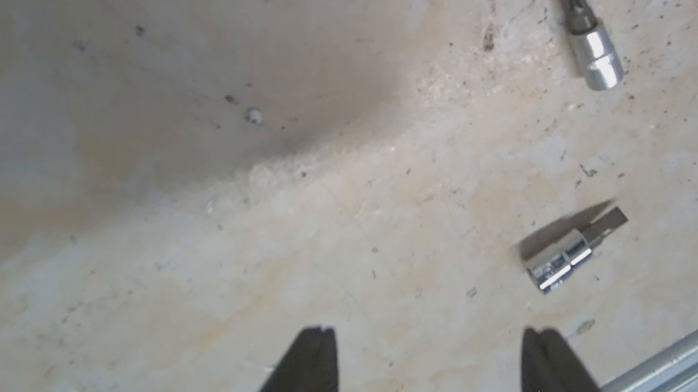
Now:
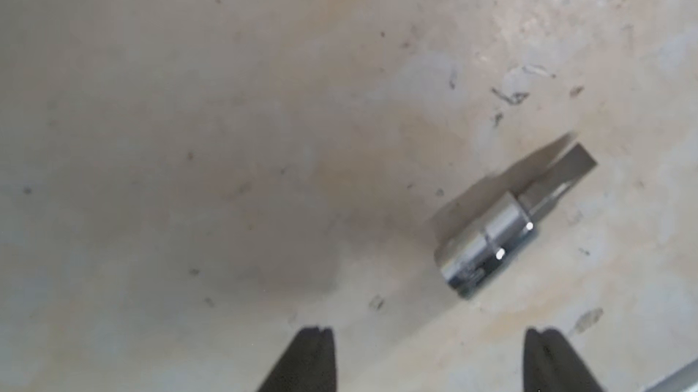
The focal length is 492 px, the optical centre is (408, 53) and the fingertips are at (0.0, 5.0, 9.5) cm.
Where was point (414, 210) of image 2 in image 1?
[515, 232]
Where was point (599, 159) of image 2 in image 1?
[621, 219]
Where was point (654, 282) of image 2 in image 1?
[627, 306]
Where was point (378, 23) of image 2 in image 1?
[538, 114]
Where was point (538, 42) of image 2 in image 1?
[611, 143]
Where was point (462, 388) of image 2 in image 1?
[498, 367]
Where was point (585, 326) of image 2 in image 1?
[582, 331]
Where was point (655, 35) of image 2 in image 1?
[666, 151]
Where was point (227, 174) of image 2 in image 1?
[423, 187]
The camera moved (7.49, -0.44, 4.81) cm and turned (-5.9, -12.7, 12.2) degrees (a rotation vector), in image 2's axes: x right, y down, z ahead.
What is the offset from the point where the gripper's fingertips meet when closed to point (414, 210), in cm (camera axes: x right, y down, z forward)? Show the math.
Match in image 1: (515, 232)
Lens distortion: small
Without the rotation = (515, 232) rotated by (5.9, 12.7, -12.2) degrees = (664, 149)
Disparity in x = 664 − 414 = 250 px
Pixels from centre = 664 − 408 = 256 px
Depth = (focal length × move right − pixels from centre × move ahead) / disparity = (492 × 7.49 − 256 × 4.81) / 250 = (3685.08 − 1231.36) / 250 = 2453.72 / 250 = 9.8 cm
Right of the camera ≈ 0.1 cm
Down from the camera ≈ 2.9 cm
From the fingertips = (right, down, depth) − fingertips = (0.1, 2.9, 9.8) − (0.0, 5.0, 9.5) = (0.1, -2.1, 0.3) cm
Between the fingers? maybe
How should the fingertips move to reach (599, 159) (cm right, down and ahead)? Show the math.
Match in image 1: (621, 219)
Lens distortion: small
Without the rotation = (621, 219) rotated by (5.9, 12.7, -12.2) degrees = (788, 118)
Disparity in x = 788 − 599 = 189 px
Pixels from centre = 788 − 408 = 380 px
Depth = (focal length × move right − pixels from centre × move ahead) / disparity = (492 × 7.49 − 380 × 4.81) / 189 = (3685.08 − 1827.8) / 189 = 1857.28 / 189 = 9.8 cm
Right of the camera = (x − centre x) × depth / focal length = (599 − 408) × 9.8 / 492 = 3.8 cm
Down from the camera = (y − centre y) × depth / focal length = (159 − 53) × 9.8 / 492 = 2.1 cm
From the fingertips = (right, down, depth) − fingertips = (3.8, 2.1, 9.8) − (0.0, 5.0, 9.5) = (3.8, -2.9, 0.3) cm
Between the fingers? no
